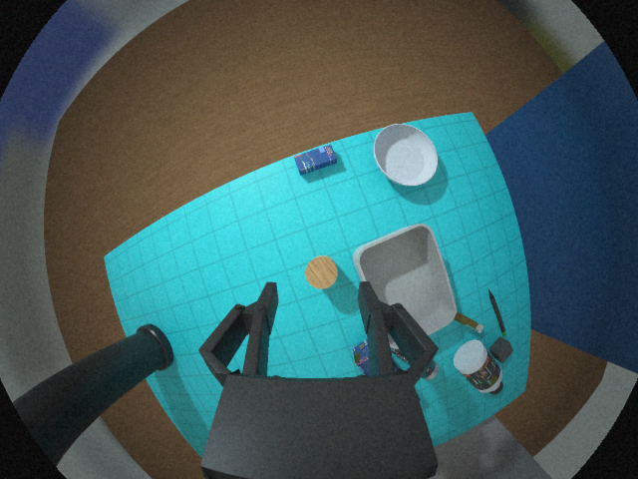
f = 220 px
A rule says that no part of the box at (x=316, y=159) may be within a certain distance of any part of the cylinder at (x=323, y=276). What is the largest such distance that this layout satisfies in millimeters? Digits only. 108
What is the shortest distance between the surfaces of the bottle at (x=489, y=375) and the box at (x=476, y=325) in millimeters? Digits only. 11
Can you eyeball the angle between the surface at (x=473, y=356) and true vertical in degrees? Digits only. 1
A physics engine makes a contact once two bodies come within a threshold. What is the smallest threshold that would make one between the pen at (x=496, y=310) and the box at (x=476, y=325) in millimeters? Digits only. 36
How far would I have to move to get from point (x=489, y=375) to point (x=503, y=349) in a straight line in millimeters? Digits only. 54
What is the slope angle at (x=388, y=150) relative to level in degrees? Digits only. 0
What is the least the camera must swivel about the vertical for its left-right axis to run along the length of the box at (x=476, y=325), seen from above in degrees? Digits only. 29
